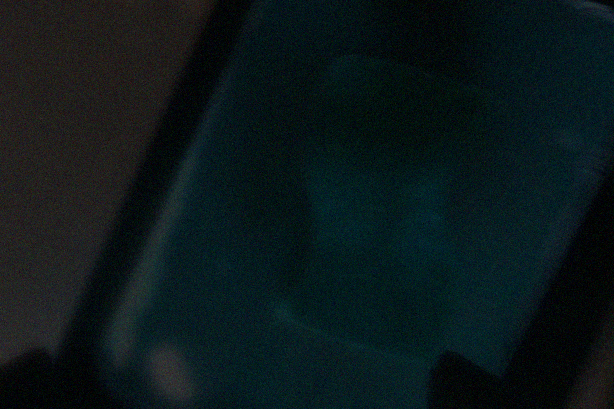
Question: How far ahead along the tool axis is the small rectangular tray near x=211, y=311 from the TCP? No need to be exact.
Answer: 10 cm from the fingertips.

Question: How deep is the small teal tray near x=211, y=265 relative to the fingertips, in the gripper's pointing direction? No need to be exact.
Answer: Around 11 cm forward.

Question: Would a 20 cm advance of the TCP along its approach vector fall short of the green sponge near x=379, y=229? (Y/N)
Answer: N

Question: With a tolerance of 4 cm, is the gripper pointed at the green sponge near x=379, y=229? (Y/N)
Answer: N

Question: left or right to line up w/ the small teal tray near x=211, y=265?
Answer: For the small teal tray near x=211, y=265, it's left.

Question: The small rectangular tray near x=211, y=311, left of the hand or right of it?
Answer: Left, as far as I can tell.

